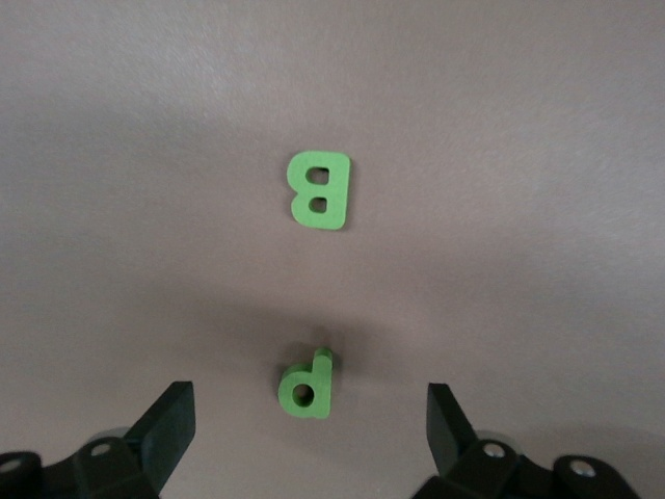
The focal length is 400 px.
**Question:** Which way and how far, horizontally and vertically, to line the fingers up with the green letter at pixel (x=328, y=215)? Roughly is fine.
**Answer:** right by 1 cm, then up by 8 cm

